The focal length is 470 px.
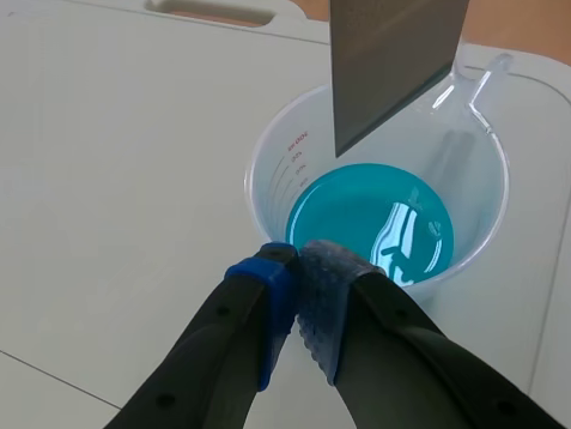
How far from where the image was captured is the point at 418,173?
238mm

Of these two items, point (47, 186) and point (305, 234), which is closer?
point (305, 234)

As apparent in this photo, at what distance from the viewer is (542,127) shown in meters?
0.28

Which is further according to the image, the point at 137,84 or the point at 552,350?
the point at 137,84

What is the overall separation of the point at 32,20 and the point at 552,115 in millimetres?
388

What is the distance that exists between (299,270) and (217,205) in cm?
16.9

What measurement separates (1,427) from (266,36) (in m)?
0.30

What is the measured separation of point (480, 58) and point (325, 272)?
243mm

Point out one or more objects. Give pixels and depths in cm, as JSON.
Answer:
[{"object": "grey metal plate", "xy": [399, 34], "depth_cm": 11.7}]

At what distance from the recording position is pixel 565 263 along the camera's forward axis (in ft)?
0.79

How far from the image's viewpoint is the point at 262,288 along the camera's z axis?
102mm

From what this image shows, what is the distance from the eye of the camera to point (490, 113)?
0.29 m

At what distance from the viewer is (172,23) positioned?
35.9 cm

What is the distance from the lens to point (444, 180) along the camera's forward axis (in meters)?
0.23

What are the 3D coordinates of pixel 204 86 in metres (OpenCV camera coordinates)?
(-0.056, -0.088, 0.328)

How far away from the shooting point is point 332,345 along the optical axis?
0.11m

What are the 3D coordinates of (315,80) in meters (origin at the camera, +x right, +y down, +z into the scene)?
(0.019, -0.087, 0.317)

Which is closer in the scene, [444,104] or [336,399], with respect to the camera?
[444,104]
